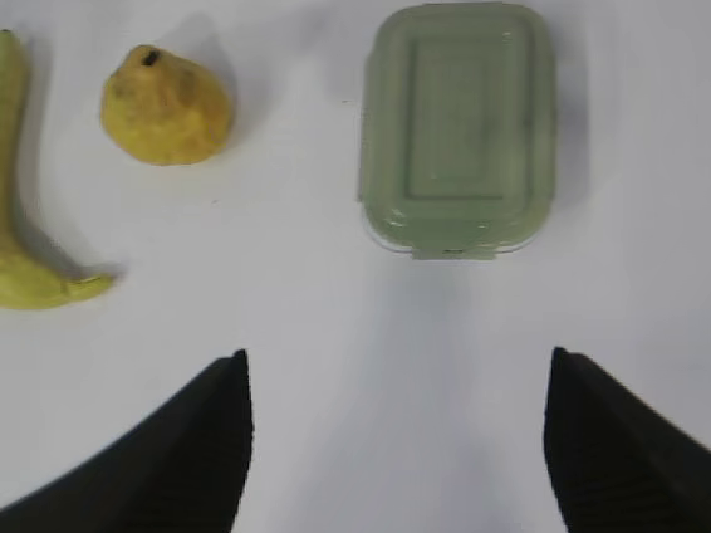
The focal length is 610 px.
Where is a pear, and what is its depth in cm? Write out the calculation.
Position in the image: (167, 107)
Endpoints: (145, 161), (188, 61)
Span in the image = √((188 − 145)² + (161 − 61)²) = 109 px
Physical span ≈ 6.5 cm
Depth = focal length × physical span ÷ span in the image = 610 × 6.5 ÷ 109 = 36.4 cm
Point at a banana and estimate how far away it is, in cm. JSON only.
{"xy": [18, 280], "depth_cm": 36.3}
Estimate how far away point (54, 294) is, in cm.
37.1
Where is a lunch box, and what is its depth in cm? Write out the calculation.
Position in the image: (455, 127)
Endpoints: (361, 131), (557, 131)
Span in the image = 557 − 361 = 196 px
Physical span ≈ 10.7 cm
Depth = focal length × physical span ÷ span in the image = 610 × 10.7 ÷ 196 = 33.3 cm
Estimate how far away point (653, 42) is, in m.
0.399
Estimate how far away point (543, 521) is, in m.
0.349
